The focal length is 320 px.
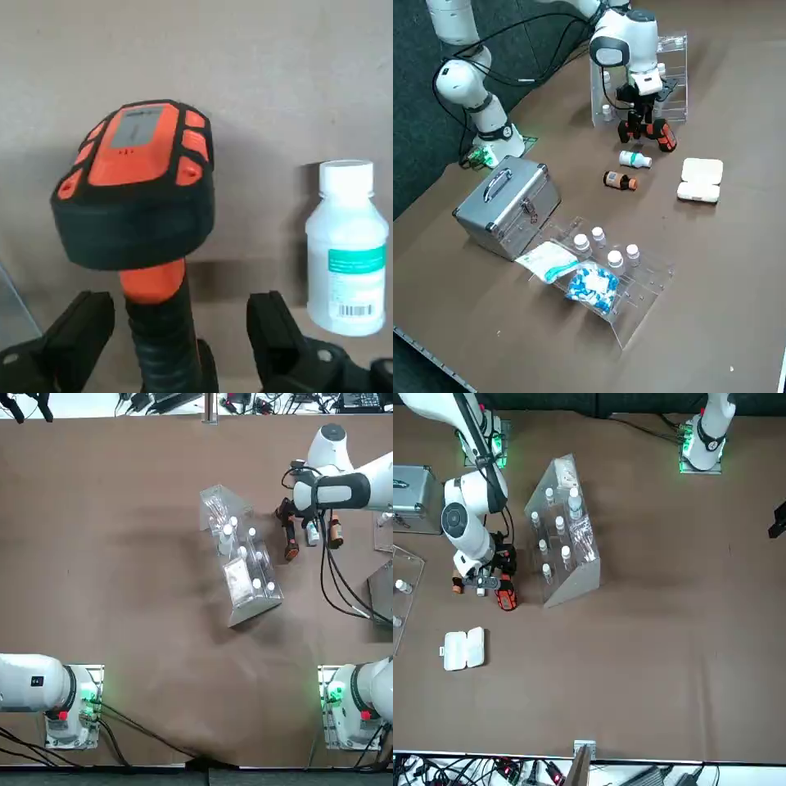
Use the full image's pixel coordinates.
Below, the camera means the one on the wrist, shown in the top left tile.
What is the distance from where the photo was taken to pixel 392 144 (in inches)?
7.85

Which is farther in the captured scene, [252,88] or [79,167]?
[252,88]

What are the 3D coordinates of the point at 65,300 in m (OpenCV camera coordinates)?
(-0.095, 0.076, 0.230)

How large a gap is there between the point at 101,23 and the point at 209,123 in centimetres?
8.8

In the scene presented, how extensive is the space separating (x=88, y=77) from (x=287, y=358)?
0.185 m

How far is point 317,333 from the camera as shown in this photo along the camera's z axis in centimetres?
23.1

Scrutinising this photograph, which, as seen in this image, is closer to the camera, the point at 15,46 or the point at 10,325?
the point at 15,46

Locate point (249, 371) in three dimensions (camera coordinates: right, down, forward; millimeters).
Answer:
(41, 135, 240)

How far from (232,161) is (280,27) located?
84 mm

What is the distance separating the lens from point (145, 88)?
0.197 m

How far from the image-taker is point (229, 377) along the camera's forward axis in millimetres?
241

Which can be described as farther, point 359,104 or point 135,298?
point 359,104

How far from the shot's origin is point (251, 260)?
219mm

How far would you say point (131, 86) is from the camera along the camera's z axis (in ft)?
0.645

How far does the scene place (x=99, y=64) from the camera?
194 millimetres

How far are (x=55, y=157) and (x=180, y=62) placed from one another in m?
0.100

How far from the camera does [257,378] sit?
24.1cm
